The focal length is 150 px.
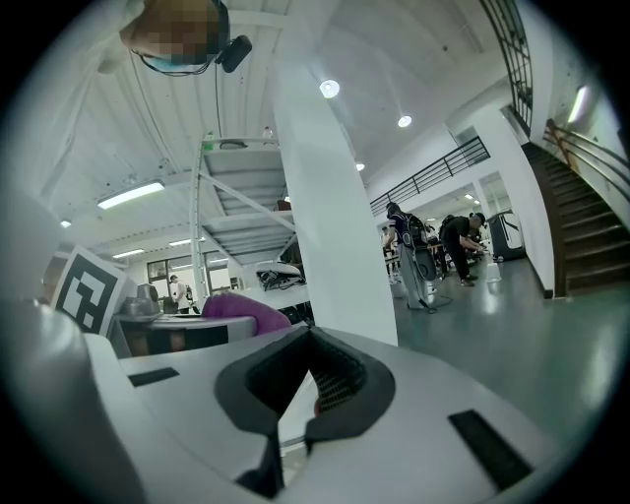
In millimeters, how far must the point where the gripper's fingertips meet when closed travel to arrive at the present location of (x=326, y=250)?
356

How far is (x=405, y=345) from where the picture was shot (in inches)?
43.06

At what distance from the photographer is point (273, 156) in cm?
83.2

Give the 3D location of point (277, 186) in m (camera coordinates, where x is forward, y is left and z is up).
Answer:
(1.161, 0.293, 0.539)

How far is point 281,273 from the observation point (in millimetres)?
1278

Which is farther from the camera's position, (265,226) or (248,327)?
(265,226)

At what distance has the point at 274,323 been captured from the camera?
15.7 centimetres

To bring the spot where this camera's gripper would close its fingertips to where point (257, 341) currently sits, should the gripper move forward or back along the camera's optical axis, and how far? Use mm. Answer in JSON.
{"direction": "back", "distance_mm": 28}

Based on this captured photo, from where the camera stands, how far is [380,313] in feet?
1.59

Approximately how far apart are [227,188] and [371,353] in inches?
30.21

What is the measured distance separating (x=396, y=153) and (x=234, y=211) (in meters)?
6.97

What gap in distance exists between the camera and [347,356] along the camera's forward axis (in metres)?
0.07

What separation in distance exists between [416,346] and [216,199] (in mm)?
2158

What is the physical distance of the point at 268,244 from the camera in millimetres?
1340

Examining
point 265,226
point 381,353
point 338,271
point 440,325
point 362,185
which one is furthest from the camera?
point 440,325

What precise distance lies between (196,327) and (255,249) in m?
1.39

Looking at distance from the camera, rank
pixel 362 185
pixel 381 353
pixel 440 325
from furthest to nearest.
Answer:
pixel 440 325 → pixel 362 185 → pixel 381 353

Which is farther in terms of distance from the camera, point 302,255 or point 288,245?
point 288,245

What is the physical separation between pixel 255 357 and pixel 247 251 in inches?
58.34

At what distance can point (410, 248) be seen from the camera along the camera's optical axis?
5.586 ft

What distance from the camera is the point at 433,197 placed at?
435.9cm

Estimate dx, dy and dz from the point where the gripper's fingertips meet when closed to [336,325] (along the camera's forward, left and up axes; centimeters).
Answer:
(32.3, -8.1, -17.9)

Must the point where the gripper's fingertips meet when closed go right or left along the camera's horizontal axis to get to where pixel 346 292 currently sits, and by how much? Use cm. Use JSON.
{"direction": "right", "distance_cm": 11.7}

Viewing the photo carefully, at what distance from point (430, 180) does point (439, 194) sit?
63.6 cm

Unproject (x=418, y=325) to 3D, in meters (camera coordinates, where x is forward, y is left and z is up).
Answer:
(1.319, -1.169, -0.816)

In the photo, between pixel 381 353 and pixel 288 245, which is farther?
pixel 288 245

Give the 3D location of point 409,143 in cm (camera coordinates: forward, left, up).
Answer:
(460.8, -394.3, 440.0)
